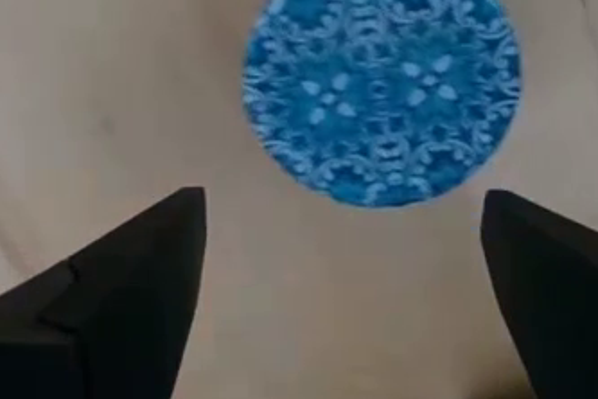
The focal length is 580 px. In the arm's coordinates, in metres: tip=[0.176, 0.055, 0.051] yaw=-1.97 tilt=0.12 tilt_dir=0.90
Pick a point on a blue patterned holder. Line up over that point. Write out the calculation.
Blue patterned holder: at (383, 65)
Where the gripper would land: (355, 158)
Error right in the picture: about 0.006 m
Error up in the picture: about 0.022 m
Picture right, in the arm's axes = (cos(yaw), sin(yaw)) = (cos(-1.97), sin(-1.97)) = (-0.389, -0.921)
Picture up, in the arm's axes = (-sin(yaw), cos(yaw)) = (0.921, -0.389)
Move = error right * picture right + error up * picture up = 0.006 * (-0.389, -0.921) + 0.022 * (0.921, -0.389) = (0.018, -0.014) m
Goal = tip + move = (0.176, 0.055) + (0.018, -0.014) = (0.194, 0.041) m
Length of the move = sqrt(0.018^2 + (-0.014)^2) = 0.023 m
Lined up before the move (within 0.02 m)? 0.023 >= 0.02, so no
